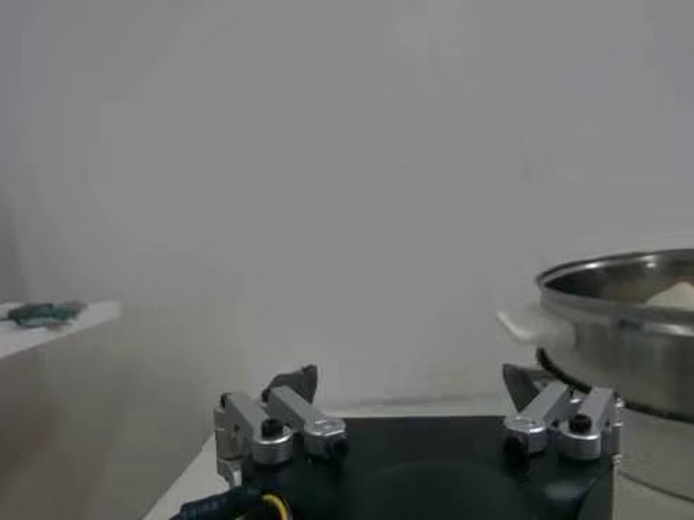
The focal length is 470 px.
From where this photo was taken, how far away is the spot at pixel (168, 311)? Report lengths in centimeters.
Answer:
75.8 centimeters
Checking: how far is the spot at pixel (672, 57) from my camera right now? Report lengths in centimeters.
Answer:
59.5 centimeters
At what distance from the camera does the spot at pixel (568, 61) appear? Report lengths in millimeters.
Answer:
618 millimeters
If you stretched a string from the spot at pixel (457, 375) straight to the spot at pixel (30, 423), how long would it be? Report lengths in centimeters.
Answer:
71.4 centimeters
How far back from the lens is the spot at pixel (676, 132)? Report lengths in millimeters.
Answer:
605 millimeters
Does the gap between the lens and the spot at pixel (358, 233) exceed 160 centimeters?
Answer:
no
